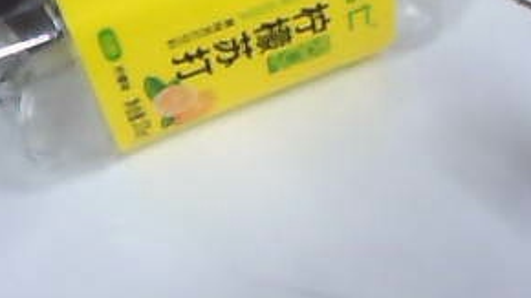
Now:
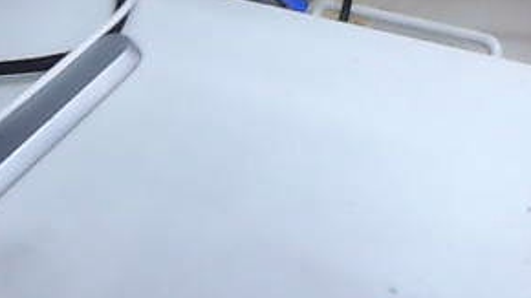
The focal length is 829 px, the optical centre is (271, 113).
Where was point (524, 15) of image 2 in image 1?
out of view
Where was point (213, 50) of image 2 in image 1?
out of view
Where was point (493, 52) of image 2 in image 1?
out of view
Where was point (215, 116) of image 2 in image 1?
out of view
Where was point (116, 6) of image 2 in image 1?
out of view
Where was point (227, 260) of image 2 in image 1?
out of view
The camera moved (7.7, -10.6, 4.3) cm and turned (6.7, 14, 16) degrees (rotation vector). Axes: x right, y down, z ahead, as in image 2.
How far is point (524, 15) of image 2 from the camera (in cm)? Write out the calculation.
Match in image 1: out of view, so can't triangulate
Depth ≈ 41.0 cm
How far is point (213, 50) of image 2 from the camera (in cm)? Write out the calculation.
Match in image 1: out of view, so can't triangulate
Depth ≈ 33.6 cm
